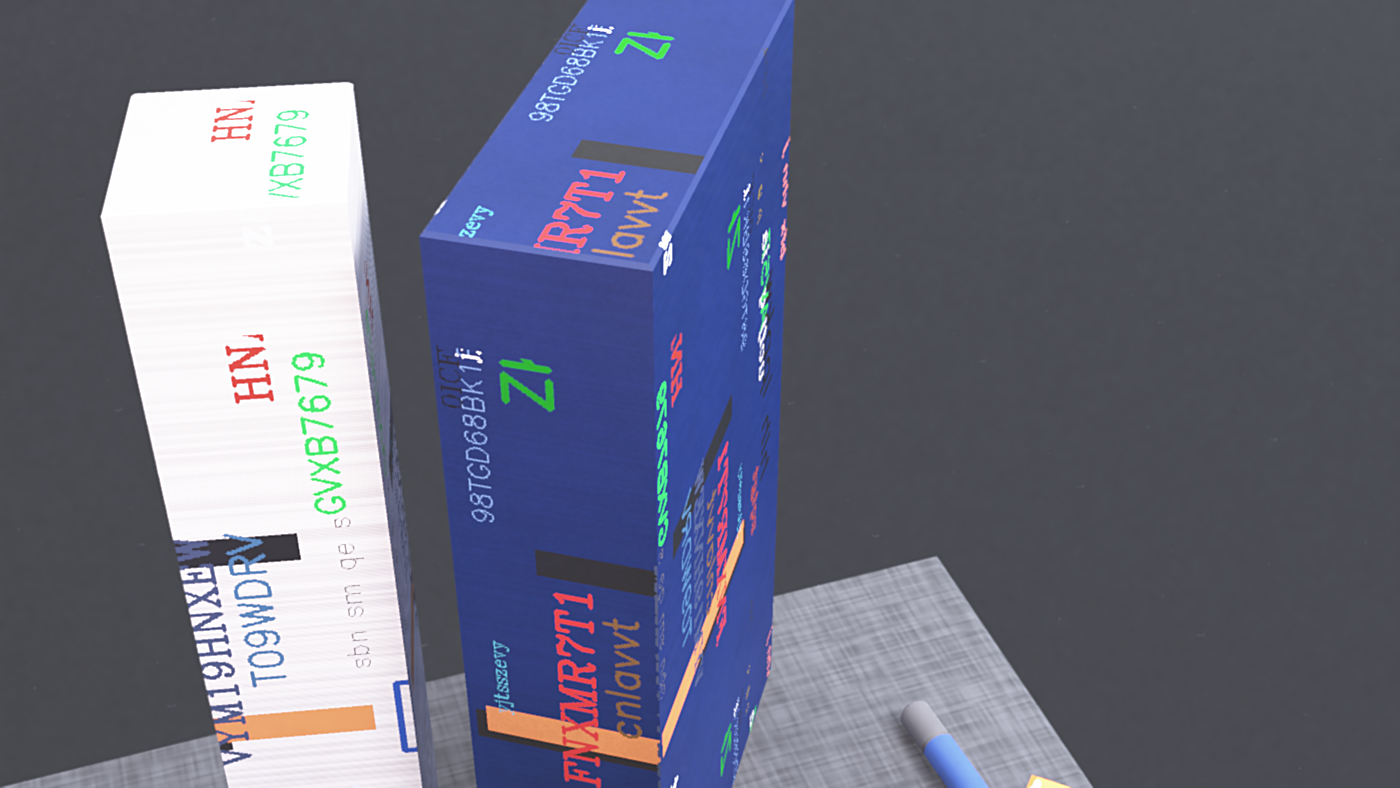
Give the depth of point column 1310, row 747 relative to the camera. Give it in meters. 1.68
Give the depth of point column 667, row 713 relative to the camera. Give it in meters. 0.36
Give the depth of point column 643, row 771 relative to the camera. Give it in meters. 0.37
Give the depth of point column 996, row 182 relative to the camera. Give it in meters. 2.45
Give the depth of point column 1213, row 376 relative to the camera. Give it in meters. 2.12
Give the depth of point column 1364, row 378 relative to the camera. Give it in meters. 2.12
Using depth, how far is point column 667, row 713 from point column 1364, row 378 (meters)? 1.91
